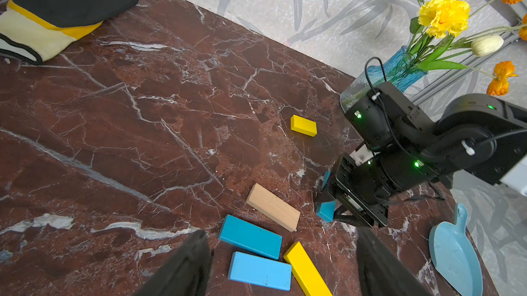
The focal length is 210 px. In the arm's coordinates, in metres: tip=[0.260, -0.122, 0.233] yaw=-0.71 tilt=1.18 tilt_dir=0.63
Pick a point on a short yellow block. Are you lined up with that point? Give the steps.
Short yellow block: pixel (304, 125)
Spot straight below the gripper: (193, 270)
Error right in the picture ≈ 0.167 m
Error up in the picture ≈ 0.253 m
Picture right, in the arm's axes = (cos(yaw), sin(yaw)) = (cos(-0.71), sin(-0.71)) = (0.758, -0.652)
Picture up, in the arm's axes = (-sin(yaw), cos(yaw)) = (0.652, 0.758)
Move = error right × picture right + error up × picture up = 0.167 × (0.758, -0.652) + 0.253 × (0.652, 0.758) = (0.292, 0.083) m
Target = tip + move = (0.260, -0.122) + (0.292, 0.083) = (0.552, -0.039) m
Distance to move = √(0.292² + 0.083²) = 0.304 m
Lined up (within 0.02 m)? 0.304 ≥ 0.02, so no
